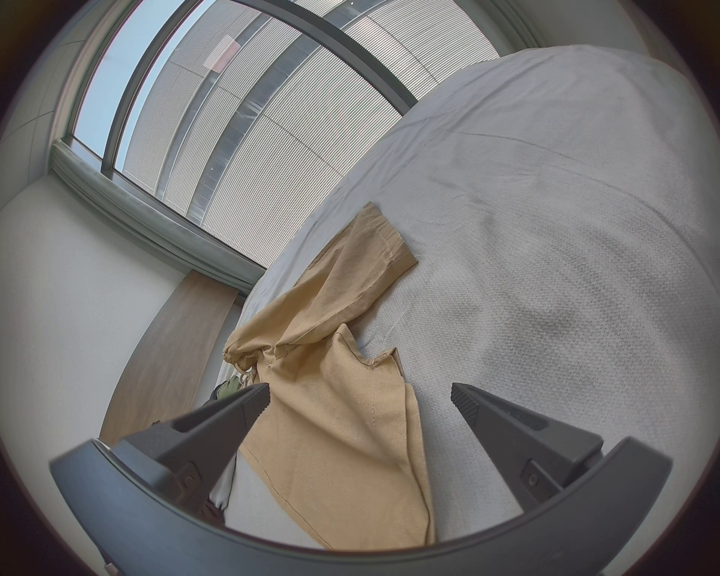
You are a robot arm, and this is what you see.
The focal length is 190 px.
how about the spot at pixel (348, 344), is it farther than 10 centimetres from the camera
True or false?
True.
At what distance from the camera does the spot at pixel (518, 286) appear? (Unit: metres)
Estimated at 0.101 metres.
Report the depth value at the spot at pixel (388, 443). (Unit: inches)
Around 4.0 inches.
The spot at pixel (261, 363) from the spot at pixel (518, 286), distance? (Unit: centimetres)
That's roughly 38.1 centimetres.
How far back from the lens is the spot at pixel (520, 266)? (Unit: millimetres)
Close to 105 millimetres.
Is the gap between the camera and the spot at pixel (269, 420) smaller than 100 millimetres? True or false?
False.
